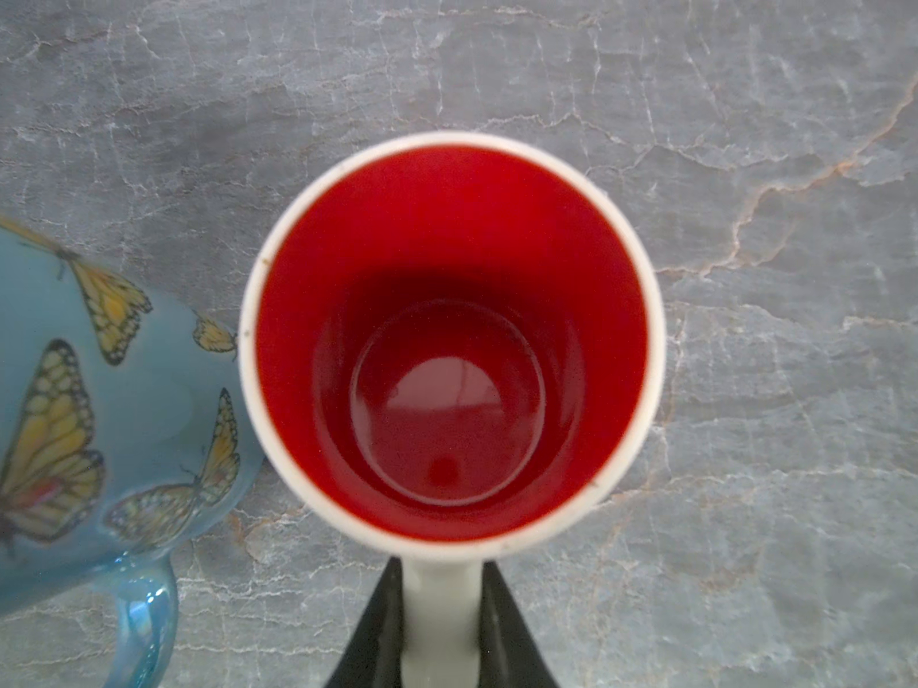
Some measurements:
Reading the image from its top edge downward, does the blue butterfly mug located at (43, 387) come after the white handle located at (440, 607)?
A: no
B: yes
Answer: A
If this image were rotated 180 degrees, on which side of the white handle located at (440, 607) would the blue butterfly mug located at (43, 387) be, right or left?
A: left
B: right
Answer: B
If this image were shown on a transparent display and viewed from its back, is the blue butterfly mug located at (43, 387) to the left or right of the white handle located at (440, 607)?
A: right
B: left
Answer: A
